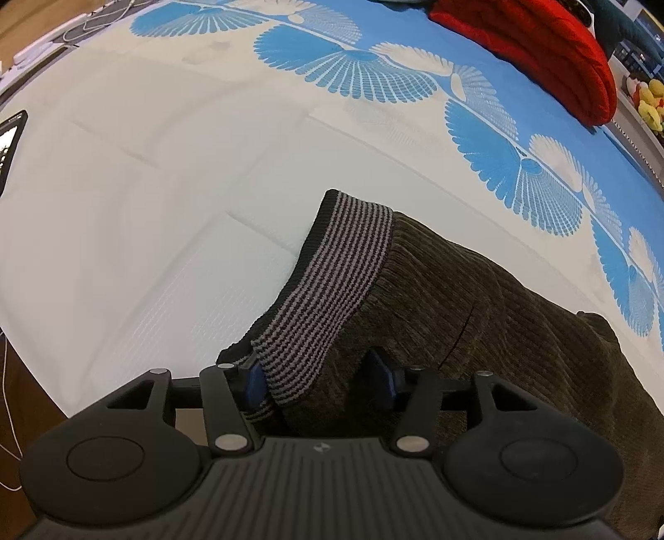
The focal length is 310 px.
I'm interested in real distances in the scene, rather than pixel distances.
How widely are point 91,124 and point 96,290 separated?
212 millimetres

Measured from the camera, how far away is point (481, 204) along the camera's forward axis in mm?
305

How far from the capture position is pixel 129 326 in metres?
0.187

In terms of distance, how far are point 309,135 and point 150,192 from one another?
0.163 meters

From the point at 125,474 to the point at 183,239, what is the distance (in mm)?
202

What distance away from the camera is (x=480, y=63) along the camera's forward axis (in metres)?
0.490

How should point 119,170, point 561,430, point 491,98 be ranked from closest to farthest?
1. point 561,430
2. point 119,170
3. point 491,98

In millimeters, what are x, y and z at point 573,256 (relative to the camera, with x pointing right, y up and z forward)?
(342, 30, 320)

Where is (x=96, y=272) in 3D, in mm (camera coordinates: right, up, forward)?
(-180, 5, 194)

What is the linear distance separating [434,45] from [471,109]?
0.761ft

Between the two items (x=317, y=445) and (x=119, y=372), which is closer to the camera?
(x=317, y=445)

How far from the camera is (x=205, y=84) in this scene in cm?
29.1

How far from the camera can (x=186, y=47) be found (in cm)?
31.9

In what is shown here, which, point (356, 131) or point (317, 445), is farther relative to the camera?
point (356, 131)

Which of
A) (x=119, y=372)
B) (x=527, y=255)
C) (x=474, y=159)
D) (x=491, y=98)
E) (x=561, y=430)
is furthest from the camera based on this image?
(x=491, y=98)

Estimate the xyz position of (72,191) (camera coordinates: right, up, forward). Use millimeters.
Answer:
(-242, 84, 212)

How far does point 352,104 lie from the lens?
1.056ft

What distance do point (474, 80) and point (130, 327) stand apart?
2.080 feet

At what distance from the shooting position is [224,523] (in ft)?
0.122

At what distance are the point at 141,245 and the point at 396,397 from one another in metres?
0.213

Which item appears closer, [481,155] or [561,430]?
[561,430]

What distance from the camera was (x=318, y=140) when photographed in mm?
285

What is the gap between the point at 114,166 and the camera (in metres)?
0.230
